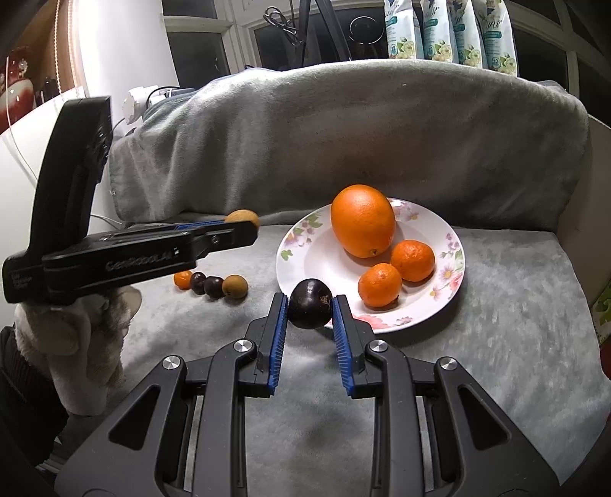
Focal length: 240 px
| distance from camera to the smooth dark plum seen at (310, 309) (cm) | 11.2 |
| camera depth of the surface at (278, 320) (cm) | 9.8 |
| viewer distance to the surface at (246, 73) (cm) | 23.8 |
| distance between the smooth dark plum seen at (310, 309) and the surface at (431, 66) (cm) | 24.3 |
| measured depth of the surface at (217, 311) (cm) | 22.4 |
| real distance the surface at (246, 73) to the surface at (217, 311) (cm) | 28.8 |
